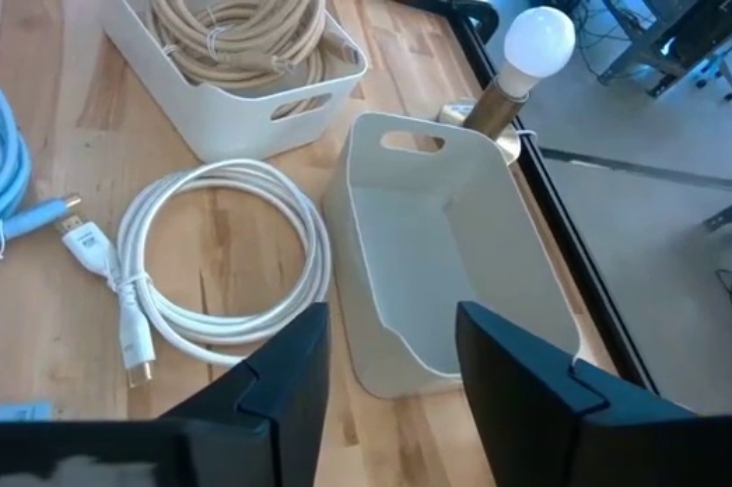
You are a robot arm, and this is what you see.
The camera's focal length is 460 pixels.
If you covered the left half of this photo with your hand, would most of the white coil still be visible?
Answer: no
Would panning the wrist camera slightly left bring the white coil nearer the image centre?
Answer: yes
